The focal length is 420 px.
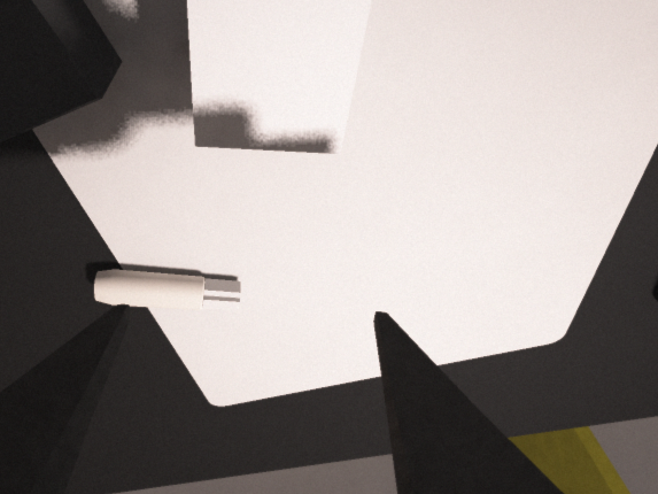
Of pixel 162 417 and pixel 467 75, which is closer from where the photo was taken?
pixel 467 75

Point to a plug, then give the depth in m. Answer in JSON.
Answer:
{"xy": [165, 291], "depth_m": 0.162}

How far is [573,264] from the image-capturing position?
210 mm

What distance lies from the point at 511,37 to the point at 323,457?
0.30m

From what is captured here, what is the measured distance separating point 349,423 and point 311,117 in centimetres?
24.4

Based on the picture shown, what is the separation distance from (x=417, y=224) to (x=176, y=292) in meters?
0.10

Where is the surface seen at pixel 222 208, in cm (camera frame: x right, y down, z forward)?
(-3.9, -1.4, 15.3)

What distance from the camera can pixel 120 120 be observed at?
0.13m

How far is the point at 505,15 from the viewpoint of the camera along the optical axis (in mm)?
126

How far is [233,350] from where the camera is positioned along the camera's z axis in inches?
8.35

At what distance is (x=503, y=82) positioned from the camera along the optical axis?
14.0 cm

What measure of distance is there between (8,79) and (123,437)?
23.4cm

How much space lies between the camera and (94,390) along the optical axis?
0.08 meters

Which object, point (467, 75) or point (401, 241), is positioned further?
point (401, 241)

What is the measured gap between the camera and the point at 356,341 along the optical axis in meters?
0.22

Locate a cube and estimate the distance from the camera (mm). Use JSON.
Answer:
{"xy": [273, 48], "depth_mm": 87}

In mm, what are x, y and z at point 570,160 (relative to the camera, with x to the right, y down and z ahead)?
(91, -33, 166)

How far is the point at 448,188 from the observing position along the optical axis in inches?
6.51
